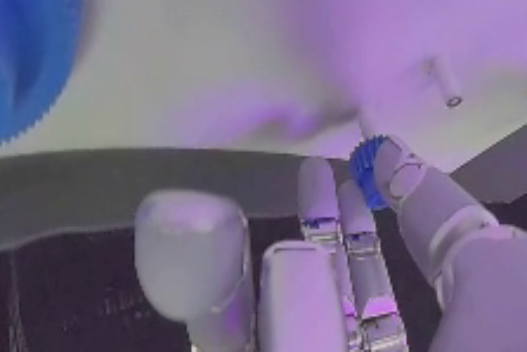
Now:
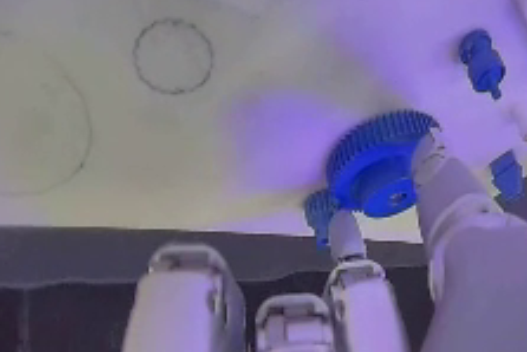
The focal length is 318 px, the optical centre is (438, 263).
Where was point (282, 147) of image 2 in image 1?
[336, 30]
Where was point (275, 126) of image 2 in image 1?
out of view
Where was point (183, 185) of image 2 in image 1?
[205, 79]
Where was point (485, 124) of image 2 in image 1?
out of view
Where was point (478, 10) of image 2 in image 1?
out of view
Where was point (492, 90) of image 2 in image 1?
out of view
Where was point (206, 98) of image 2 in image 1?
out of view
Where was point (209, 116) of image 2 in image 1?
out of view
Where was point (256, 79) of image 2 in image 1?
out of view
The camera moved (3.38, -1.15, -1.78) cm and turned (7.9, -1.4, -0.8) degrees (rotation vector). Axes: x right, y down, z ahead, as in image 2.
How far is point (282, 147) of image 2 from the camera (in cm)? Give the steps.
Same point in image 1: (336, 30)
Lens distortion: too large to triangulate
Depth by eye ≈ 12.1 cm
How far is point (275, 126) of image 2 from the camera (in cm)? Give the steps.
Same point in image 1: out of view, so can't triangulate
Depth by eye ≈ 10.8 cm
